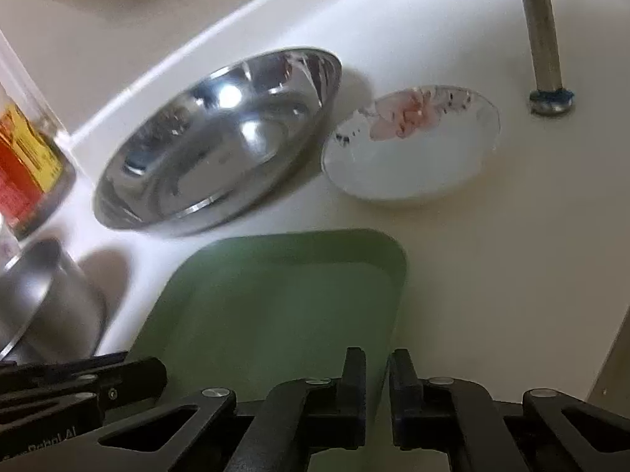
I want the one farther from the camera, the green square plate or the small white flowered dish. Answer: The small white flowered dish is more distant.
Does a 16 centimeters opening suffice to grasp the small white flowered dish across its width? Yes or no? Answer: yes
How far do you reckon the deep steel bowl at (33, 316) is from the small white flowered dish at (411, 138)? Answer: Somewhere around 24.9 centimeters.
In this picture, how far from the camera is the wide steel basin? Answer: Depth: 36.0 centimeters.
